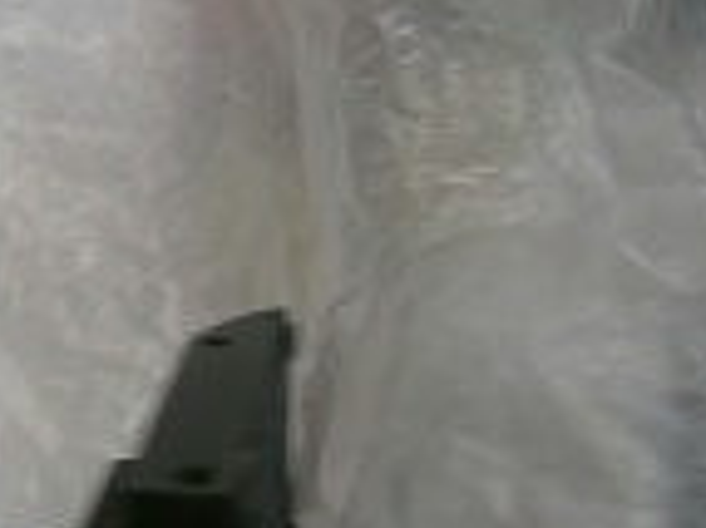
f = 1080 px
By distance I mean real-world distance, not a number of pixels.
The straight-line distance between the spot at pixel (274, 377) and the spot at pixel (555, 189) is 1.2 inches.
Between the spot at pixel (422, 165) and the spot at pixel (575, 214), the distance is 0.6 inches.
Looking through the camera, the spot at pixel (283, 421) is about 3.8 inches away.
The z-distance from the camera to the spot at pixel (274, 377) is 3.8 inches.
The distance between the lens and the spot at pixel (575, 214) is 3.8 inches.
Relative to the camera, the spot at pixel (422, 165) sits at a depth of 4.0 inches.
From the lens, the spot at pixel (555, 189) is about 3.9 inches away.
